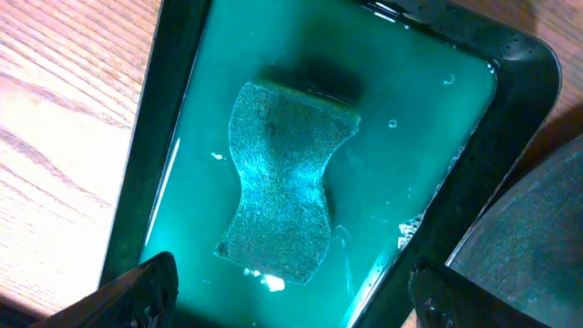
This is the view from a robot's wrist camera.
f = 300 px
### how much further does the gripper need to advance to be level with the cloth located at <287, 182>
About 7.9 cm.

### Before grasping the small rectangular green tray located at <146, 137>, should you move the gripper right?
Nope

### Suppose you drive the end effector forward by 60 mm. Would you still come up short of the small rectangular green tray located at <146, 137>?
Yep

